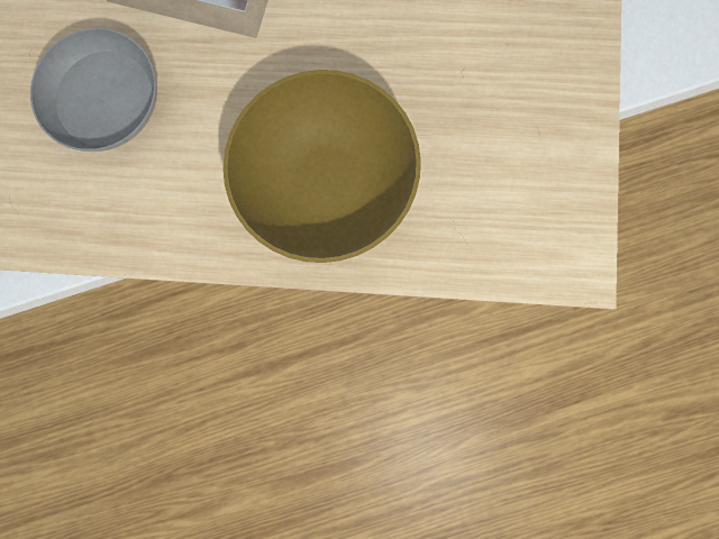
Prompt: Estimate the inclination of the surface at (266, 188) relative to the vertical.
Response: 48°.

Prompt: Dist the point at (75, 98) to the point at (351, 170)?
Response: 0.213 metres.

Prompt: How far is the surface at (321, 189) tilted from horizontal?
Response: 0°.

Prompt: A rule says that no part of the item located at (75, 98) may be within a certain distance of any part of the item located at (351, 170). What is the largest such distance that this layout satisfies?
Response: 0.072 metres.

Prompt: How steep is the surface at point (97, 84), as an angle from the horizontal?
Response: 0°.

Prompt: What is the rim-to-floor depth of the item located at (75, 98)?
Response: 0.017 metres.

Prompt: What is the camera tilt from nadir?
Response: 7°.

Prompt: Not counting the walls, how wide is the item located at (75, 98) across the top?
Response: 0.089 metres.

